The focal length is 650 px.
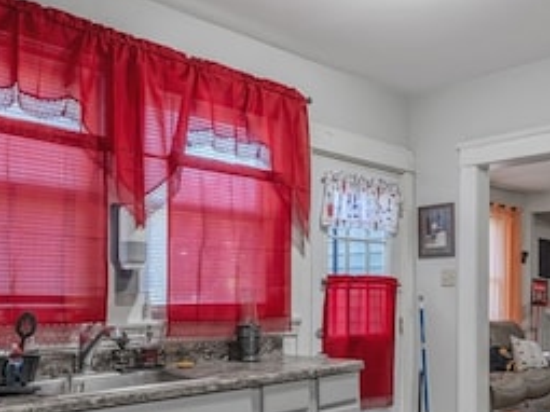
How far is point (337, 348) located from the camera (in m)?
3.68

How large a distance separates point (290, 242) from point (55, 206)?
1.23 meters

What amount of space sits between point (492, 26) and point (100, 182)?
201cm

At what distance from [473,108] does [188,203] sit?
76.6 inches

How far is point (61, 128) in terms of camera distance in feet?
9.01

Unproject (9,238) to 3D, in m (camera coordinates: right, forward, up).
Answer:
(-0.95, 2.55, -0.14)

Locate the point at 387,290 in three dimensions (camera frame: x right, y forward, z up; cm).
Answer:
(71, 396, -53)

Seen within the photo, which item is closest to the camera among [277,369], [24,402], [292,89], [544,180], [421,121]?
[24,402]

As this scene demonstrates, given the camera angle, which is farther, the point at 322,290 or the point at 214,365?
the point at 322,290

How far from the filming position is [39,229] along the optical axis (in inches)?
104

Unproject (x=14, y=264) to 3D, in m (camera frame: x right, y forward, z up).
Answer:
(-0.94, 2.55, -0.23)

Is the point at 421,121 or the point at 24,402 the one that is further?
the point at 421,121

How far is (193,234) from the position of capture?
121 inches

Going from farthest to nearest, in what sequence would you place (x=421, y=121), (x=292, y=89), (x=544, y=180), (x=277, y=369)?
(x=544, y=180) > (x=421, y=121) > (x=292, y=89) > (x=277, y=369)

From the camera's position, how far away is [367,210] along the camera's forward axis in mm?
3971

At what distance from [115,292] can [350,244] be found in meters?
1.53

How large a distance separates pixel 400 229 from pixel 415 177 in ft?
1.20

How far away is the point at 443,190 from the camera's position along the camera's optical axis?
13.3 feet

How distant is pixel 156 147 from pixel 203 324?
2.73 feet

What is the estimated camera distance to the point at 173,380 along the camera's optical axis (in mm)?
2661

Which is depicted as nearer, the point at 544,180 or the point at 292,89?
the point at 292,89

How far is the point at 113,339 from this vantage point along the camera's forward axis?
2846mm

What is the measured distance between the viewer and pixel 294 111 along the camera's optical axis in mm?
3537
